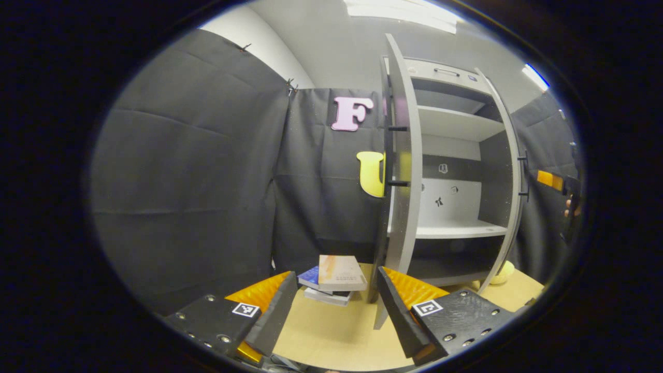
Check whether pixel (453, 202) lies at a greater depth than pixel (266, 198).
no
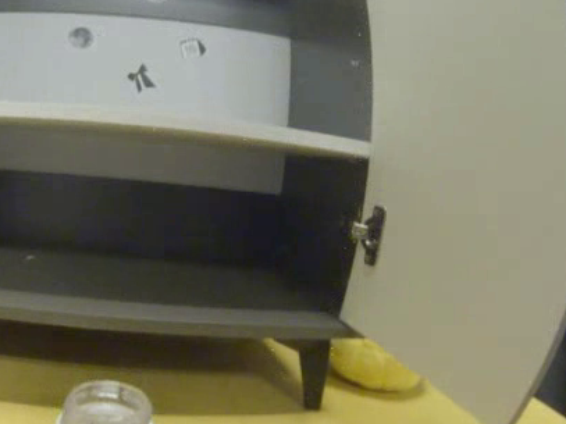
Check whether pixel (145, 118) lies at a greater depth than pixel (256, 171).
no
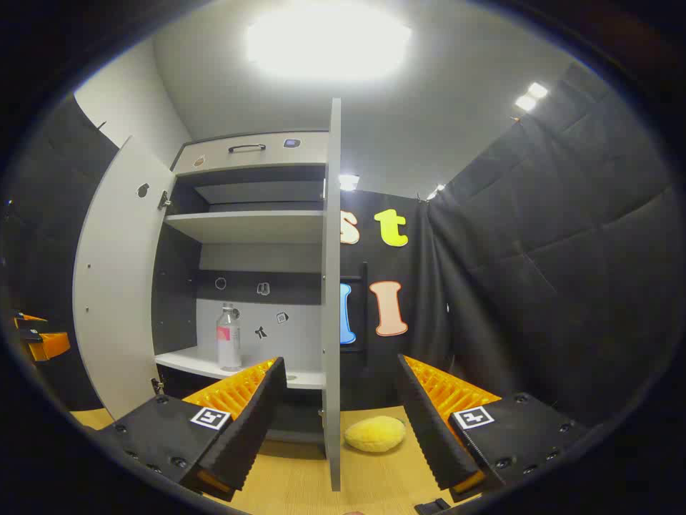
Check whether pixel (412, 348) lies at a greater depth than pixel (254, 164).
yes
